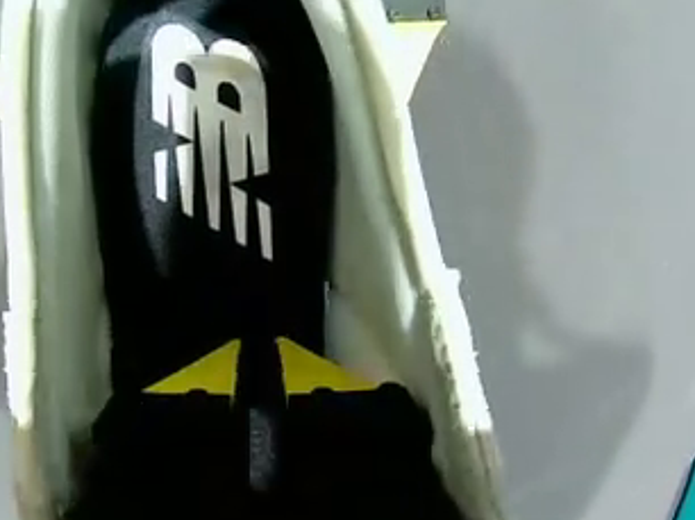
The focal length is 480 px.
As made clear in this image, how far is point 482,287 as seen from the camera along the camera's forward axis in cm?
18.3

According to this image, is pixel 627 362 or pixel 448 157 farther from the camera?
pixel 627 362

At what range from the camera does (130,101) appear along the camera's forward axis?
0.327ft

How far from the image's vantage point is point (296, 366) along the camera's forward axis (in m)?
0.100

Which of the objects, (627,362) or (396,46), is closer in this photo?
(396,46)

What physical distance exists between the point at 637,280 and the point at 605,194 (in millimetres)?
49

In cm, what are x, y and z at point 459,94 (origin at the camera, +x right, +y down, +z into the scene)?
(4.3, -5.8, 16.6)

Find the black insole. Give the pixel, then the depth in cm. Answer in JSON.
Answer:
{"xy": [205, 110], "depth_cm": 10.4}

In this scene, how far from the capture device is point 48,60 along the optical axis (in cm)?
6.0

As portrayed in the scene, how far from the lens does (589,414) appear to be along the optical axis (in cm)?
21.3

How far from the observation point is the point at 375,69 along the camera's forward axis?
0.213 ft

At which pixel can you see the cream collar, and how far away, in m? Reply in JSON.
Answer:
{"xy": [51, 10], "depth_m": 0.058}

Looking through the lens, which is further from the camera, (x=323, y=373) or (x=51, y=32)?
(x=323, y=373)

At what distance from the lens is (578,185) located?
185 mm

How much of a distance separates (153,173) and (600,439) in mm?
246

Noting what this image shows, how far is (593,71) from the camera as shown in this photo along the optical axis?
6.99 inches

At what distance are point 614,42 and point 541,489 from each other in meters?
0.215

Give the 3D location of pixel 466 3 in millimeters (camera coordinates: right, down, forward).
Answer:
(49, -93, 160)

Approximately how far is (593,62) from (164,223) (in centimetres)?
18.2
